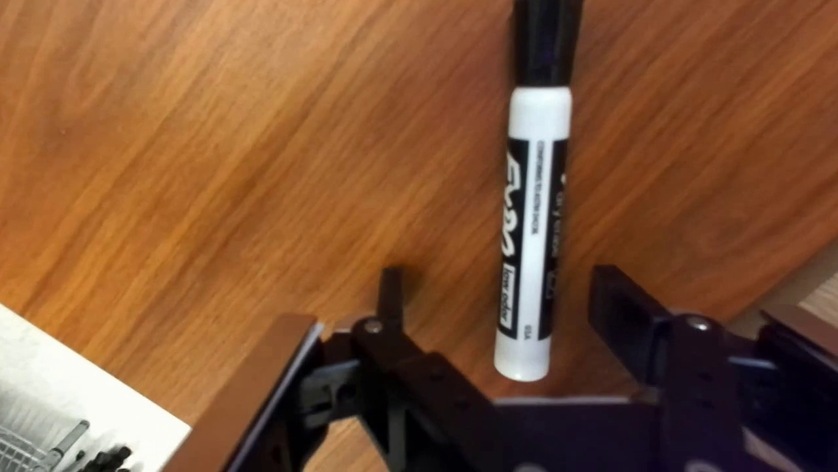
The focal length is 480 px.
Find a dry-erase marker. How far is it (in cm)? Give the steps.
Pixel: (528, 158)
Endpoints: (505, 188), (563, 191)
Size in pixels = √((563 − 505)² + (191 − 188)²) = 58 px
Physical size ≈ 1.6 cm
Distance from the camera = focal length × physical size ÷ size in pixels = 480 × 1.6 ÷ 58 = 13.2 cm
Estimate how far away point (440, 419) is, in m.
0.082
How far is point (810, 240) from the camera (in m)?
0.149
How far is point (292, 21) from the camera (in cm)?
13.5
